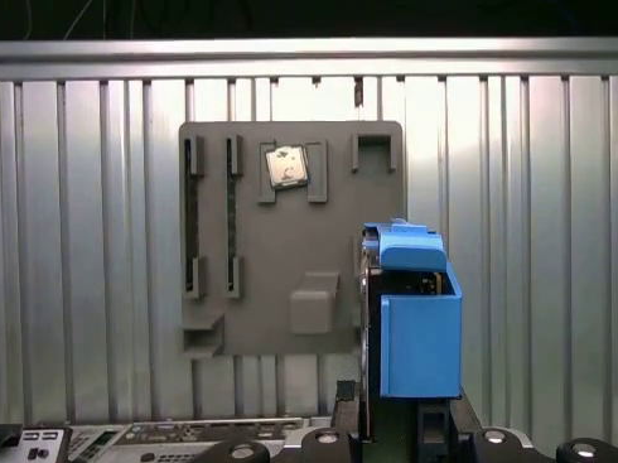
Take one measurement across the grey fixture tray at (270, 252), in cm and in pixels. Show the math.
Actual span: about 21.3 cm
Opposite edges: (291, 122), (295, 352)
Span in pixels = sqrt((295 - 291)^2 + (352 - 122)^2) = 230 px
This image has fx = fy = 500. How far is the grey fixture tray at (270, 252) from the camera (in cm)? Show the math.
Distance = focal length * actual span / span in pixels = 500 * 21.3 / 230 = 46.3 cm
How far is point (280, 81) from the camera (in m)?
0.47
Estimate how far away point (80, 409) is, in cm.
46.1
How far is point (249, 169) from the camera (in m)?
0.45
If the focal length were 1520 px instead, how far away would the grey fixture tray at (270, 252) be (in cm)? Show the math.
Distance = focal length * actual span / span in pixels = 1520 * 21.3 / 230 = 140.8 cm
